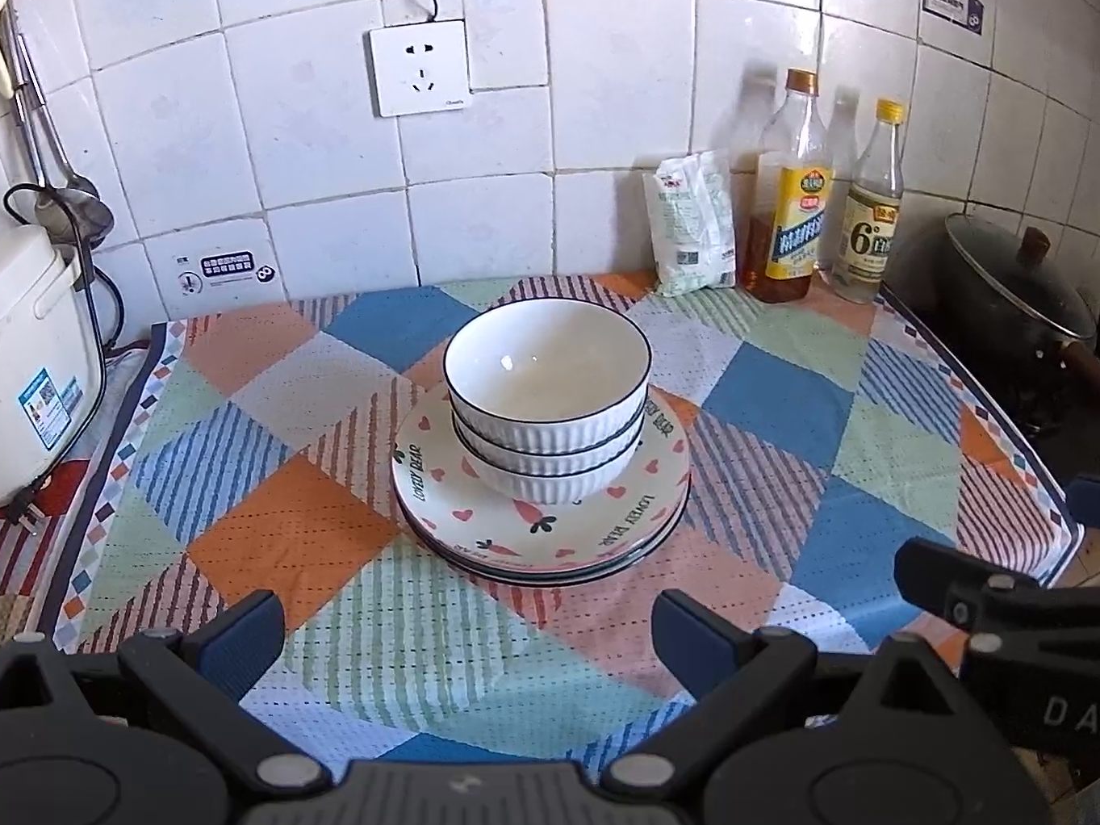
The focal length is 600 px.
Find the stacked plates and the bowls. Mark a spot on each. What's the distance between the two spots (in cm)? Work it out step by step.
Stacked plates: pixel (540, 523), depth ≈ 38.9 cm
Bowls: pixel (548, 402), depth ≈ 36.6 cm
Gap across the image ≈ 7.7 cm
Depth gap = 38.9 - 36.6 = 2.3 cm
Total distance = sqrt(gap across the image^2 + depth gap^2) = sqrt(7.7^2 + 2.3^2) = 8.0 cm
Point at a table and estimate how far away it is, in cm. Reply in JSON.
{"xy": [778, 410], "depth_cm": 47.6}
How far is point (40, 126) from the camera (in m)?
0.456
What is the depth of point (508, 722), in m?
0.335
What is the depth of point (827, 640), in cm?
33.7
